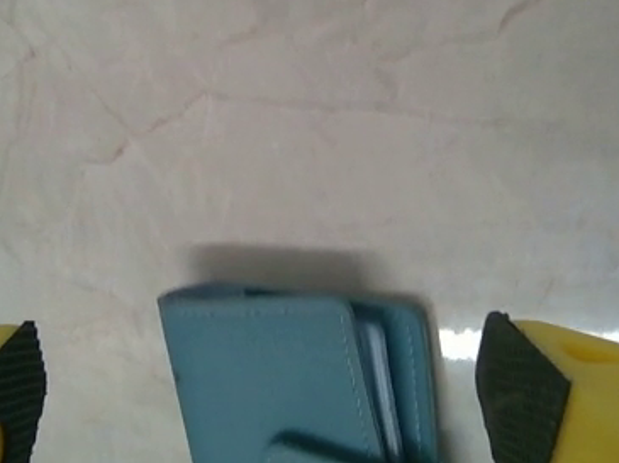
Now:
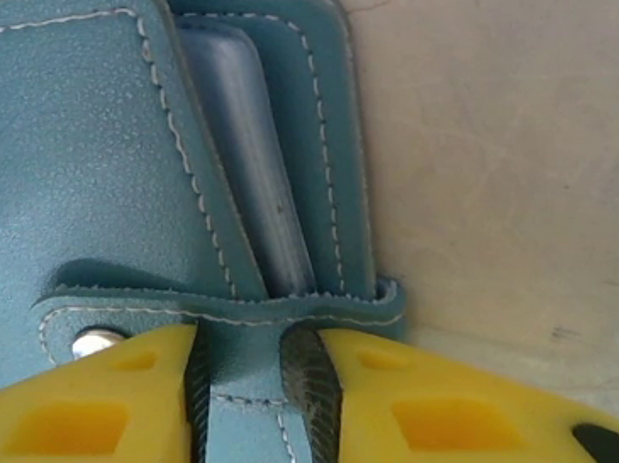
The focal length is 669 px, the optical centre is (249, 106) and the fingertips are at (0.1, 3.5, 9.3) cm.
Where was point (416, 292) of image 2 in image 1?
[455, 456]
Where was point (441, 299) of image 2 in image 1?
[468, 458]
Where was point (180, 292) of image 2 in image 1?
[340, 454]
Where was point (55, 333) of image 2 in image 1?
out of view
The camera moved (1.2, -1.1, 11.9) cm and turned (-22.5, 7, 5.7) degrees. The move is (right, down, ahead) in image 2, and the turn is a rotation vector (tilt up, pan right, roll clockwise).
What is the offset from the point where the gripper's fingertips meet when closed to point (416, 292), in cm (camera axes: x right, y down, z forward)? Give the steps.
Match in image 1: (455, 456)
Lens distortion: small
With the camera's turn undone = (455, 456) rotated by (22.5, -7, -5.7) degrees = (368, 146)
Disparity in y = 146 − 292 = -146 px
Pixels from centre = 146 − 106 = 40 px
Depth = (focal length × move down − pixels from centre × move ahead) / disparity = (669 × (-1.1) − 40 × 11.9) / (-146) = (-735.9 − 476) / (-146) = -1211.9 / (-146) = 8.3 cm
Right of the camera = (x − centre x) × depth / focal length = (416 − 249) × 8.3 / 669 = 2.1 cm
Down from the camera = (y − centre y) × depth / focal length = (292 − 106) × 8.3 / 669 = 2.3 cm
Offset = (right, down, depth) − fingertips = (2.1, 2.3, 8.3) − (0.1, 3.5, 9.3) = (2.0, -1.2, -1.0) cm
Would closing now pinch that exact spot? maybe
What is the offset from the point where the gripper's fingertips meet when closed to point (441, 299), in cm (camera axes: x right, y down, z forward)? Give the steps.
Match in image 1: (468, 458)
Lens distortion: small
With the camera's turn undone = (468, 458) rotated by (22.5, -7, -5.7) degrees = (379, 146)
Disparity in y = 146 − 299 = -153 px
Pixels from centre = 146 − 106 = 40 px
Depth = (focal length × move down − pixels from centre × move ahead) / disparity = (669 × (-1.1) − 40 × 11.9) / (-153) = (-735.9 − 476) / (-153) = -1211.9 / (-153) = 7.9 cm
Right of the camera = (x − centre x) × depth / focal length = (441 − 249) × 7.9 / 669 = 2.3 cm
Down from the camera = (y − centre y) × depth / focal length = (299 − 106) × 7.9 / 669 = 2.3 cm
Offset = (right, down, depth) − fingertips = (2.3, 2.3, 7.9) − (0.1, 3.5, 9.3) = (2.2, -1.2, -1.4) cm
Would closing now pinch that exact spot? maybe
